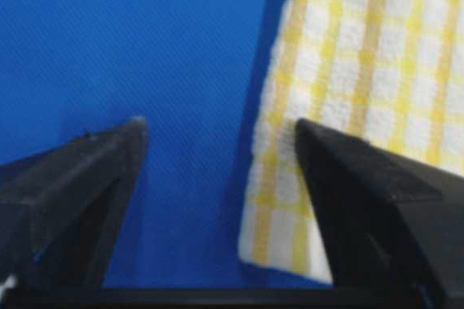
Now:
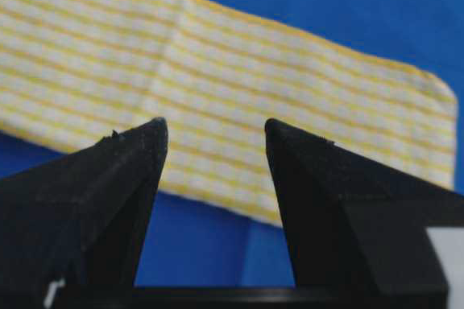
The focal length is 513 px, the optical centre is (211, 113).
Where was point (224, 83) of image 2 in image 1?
out of view
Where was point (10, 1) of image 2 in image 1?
out of view
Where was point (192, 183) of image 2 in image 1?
out of view
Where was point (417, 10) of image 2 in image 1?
out of view
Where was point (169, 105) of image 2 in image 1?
out of view
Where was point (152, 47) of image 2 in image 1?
out of view
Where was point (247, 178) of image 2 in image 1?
out of view
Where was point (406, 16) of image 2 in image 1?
out of view
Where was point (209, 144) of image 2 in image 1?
out of view
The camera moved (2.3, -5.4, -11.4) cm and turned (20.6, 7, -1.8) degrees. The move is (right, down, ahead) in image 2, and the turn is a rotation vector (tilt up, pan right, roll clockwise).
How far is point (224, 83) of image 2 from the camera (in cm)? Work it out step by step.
Same point in image 1: out of view, so can't triangulate
Estimated depth ≈ 32.7 cm
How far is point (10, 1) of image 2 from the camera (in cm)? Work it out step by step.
Same point in image 1: out of view, so can't triangulate
Estimated depth ≈ 32.8 cm
